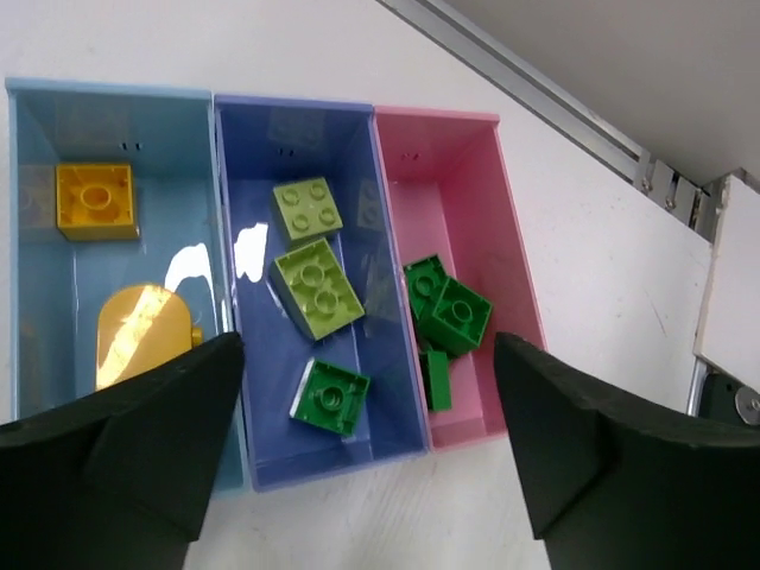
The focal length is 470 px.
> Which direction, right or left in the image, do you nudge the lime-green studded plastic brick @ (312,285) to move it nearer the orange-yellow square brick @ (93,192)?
left
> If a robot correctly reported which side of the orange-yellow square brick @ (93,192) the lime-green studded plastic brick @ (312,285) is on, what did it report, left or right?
right
